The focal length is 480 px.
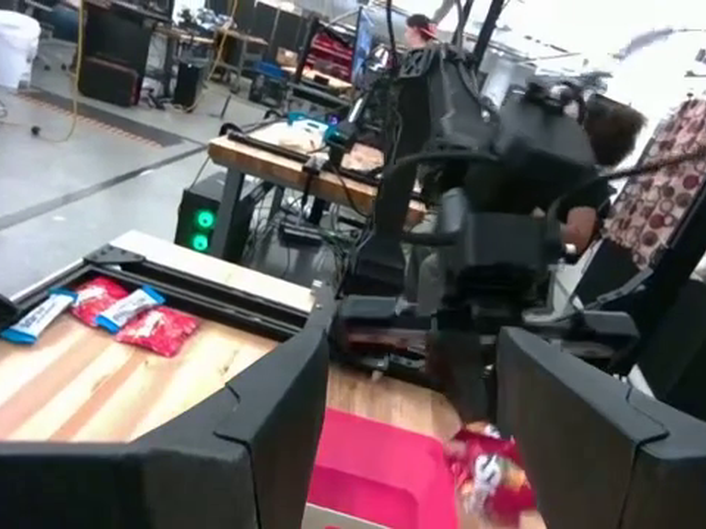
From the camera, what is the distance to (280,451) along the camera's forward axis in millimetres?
68

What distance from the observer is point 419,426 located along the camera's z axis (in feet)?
1.941

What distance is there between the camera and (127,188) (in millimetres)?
3253

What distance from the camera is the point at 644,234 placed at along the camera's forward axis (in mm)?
3282

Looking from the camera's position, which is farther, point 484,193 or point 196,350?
point 196,350

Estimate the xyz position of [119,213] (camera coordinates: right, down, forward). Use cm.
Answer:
(-138.6, -30.3, 289.8)

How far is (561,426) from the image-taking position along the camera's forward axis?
0.247 feet

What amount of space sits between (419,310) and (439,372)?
41mm

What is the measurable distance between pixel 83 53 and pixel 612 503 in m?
5.731

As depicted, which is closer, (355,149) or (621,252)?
(355,149)

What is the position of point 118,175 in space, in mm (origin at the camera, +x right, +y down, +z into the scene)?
(-1640, -624, 3409)

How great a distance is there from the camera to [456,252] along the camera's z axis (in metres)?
0.284

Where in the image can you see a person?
[608, 132]

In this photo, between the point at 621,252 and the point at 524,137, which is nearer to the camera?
the point at 524,137

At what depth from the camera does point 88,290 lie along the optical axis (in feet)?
2.072

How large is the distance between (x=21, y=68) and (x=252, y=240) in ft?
11.252

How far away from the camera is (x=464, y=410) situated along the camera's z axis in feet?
0.912

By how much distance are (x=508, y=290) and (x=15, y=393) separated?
0.467 meters
